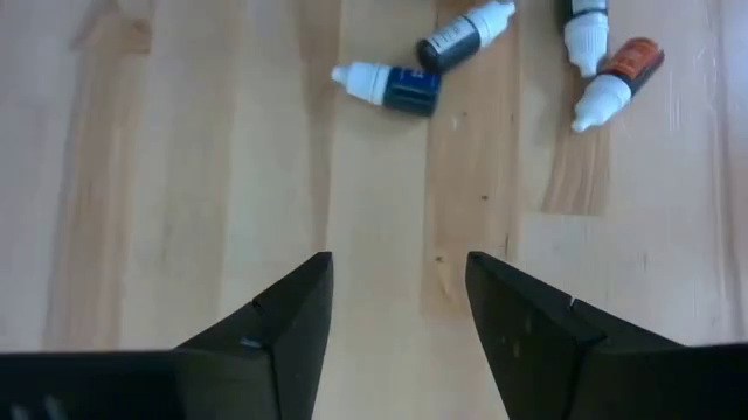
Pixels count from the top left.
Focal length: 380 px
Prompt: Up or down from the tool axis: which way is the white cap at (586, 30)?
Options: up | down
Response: up

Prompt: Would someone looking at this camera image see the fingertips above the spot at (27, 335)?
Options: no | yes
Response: yes

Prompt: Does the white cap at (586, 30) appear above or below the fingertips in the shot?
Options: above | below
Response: above

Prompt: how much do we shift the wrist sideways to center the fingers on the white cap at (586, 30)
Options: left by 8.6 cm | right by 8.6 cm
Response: right by 8.6 cm

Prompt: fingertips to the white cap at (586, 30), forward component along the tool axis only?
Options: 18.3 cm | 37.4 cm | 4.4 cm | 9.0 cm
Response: 9.0 cm

